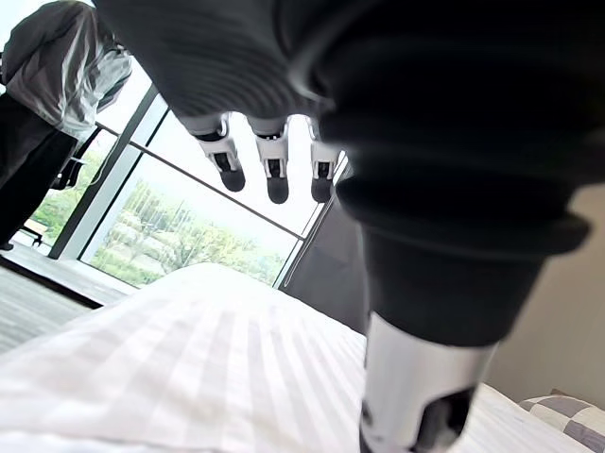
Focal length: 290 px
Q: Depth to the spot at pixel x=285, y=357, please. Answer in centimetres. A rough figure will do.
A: 36 centimetres
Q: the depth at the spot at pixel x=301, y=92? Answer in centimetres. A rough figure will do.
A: 7 centimetres
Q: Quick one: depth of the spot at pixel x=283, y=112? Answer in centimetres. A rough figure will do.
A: 9 centimetres
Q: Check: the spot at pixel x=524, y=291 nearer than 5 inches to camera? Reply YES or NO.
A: YES
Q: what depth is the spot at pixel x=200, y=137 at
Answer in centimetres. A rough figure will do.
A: 13 centimetres
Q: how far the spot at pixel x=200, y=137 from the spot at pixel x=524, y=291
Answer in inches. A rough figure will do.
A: 5 inches
